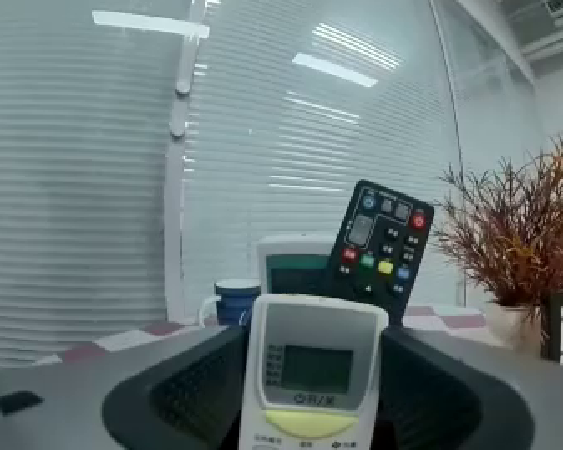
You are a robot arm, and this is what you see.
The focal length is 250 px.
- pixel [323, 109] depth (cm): 66
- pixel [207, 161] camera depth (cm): 54
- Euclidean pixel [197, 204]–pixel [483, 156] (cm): 134
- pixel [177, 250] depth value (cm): 49
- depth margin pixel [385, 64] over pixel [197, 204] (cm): 23
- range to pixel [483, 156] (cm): 103
